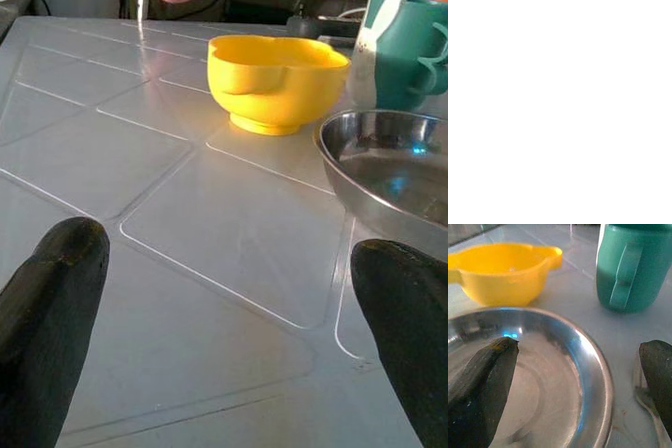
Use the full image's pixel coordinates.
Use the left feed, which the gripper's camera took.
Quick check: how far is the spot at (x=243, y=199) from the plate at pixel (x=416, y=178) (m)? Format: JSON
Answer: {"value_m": 0.124}
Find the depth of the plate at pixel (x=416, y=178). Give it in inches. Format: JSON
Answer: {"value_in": 10.2}
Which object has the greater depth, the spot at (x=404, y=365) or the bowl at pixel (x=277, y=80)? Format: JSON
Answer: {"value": "bowl at pixel (x=277, y=80)"}
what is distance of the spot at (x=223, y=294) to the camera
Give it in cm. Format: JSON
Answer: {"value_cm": 15.7}
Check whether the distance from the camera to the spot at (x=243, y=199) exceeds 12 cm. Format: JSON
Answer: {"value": true}
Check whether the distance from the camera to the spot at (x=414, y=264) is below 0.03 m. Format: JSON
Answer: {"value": false}
